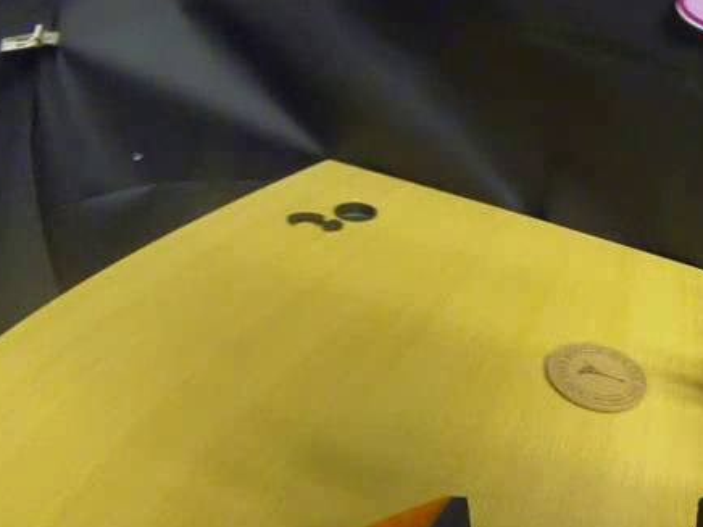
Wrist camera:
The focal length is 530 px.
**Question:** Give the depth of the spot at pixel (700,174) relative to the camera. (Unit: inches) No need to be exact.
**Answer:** 19 inches.

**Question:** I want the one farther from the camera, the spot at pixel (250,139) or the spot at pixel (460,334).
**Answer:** The spot at pixel (250,139).

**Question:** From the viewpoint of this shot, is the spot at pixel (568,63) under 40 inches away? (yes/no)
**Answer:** Yes.

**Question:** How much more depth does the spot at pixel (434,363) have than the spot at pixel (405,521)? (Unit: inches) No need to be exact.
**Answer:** 10 inches.

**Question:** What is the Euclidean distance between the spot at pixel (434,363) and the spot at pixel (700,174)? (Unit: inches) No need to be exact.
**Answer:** 16 inches.

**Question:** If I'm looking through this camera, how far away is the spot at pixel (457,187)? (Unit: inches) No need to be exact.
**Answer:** 27 inches.

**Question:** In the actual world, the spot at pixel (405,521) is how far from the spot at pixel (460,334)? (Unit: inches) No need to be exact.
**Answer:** 11 inches.

